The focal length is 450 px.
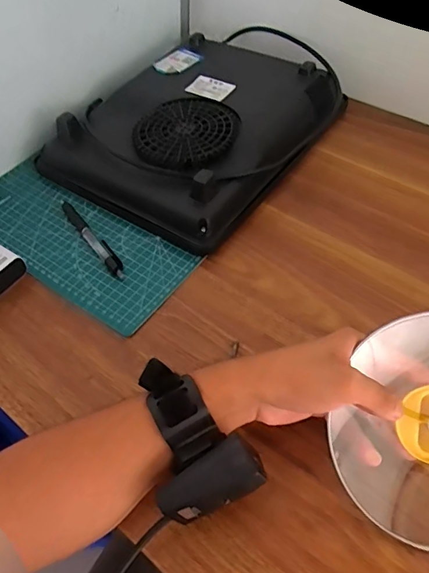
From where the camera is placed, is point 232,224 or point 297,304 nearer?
point 297,304

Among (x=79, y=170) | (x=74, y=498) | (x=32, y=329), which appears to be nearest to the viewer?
(x=74, y=498)

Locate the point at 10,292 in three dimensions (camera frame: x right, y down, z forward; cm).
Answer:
(-20.8, 0.6, 46.1)

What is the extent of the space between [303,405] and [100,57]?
0.547 meters

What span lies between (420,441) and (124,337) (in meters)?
0.261

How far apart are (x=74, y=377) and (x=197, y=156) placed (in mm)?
267

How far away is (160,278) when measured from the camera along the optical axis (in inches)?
18.16

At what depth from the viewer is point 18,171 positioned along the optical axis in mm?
582

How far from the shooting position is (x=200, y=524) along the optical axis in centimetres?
32.5

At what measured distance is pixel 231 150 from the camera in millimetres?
513

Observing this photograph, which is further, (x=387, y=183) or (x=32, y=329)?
(x=387, y=183)

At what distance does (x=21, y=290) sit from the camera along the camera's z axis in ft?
1.524

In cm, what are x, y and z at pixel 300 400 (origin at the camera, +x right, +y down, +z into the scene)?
(5.8, 7.7, 30.5)

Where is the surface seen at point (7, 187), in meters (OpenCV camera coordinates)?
(-0.256, -0.122, 0.560)

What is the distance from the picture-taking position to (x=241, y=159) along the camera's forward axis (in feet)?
1.669

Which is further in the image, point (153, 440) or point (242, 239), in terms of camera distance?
point (242, 239)

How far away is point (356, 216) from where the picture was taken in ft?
1.684

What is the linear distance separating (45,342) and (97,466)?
0.528 feet

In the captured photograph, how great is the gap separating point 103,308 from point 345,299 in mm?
238

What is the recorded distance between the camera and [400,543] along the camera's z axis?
1.017ft

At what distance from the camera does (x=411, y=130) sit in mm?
614

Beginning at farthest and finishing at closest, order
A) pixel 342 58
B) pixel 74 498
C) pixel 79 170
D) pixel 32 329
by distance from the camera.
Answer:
1. pixel 342 58
2. pixel 79 170
3. pixel 32 329
4. pixel 74 498

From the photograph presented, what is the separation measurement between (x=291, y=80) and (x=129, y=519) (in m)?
0.525
